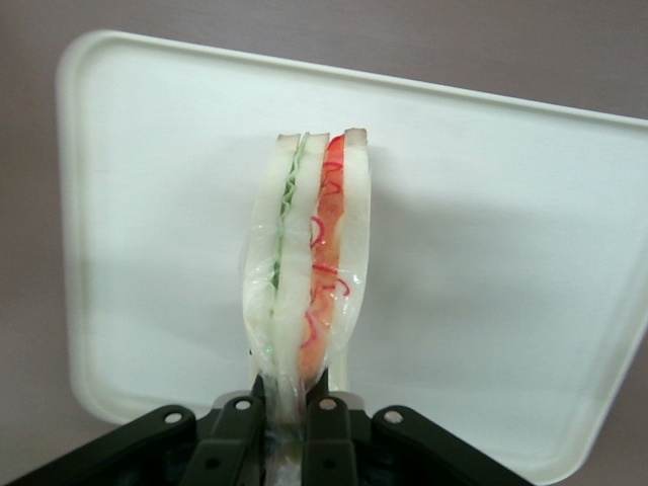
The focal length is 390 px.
Prompt: Tell me the distance from the camera to pixel (549, 193). Report lengths in mm. Answer in a sentence.
Response: I'd say 238 mm.

Prompt: What's the depth of pixel (281, 286) in this frame in mm? Tell me briefly.
Response: 144 mm or so.

Prompt: Is pixel (602, 99) out past 510 mm from the camera? Return a boolean.
Response: false

Prompt: Need to know the nearer one: pixel (91, 425) or pixel (203, 102). Answer in a sentence.
Response: Pixel (203, 102) is nearer.

Prompt: What's the distance to pixel (160, 276) from the camera position in mm? Tell me briefly.
Response: Maybe 265 mm.

Prompt: Can you tell how far pixel (107, 142) is from the camera in mm? Answer in a sentence.
Response: Pixel (107, 142) sits about 240 mm away.

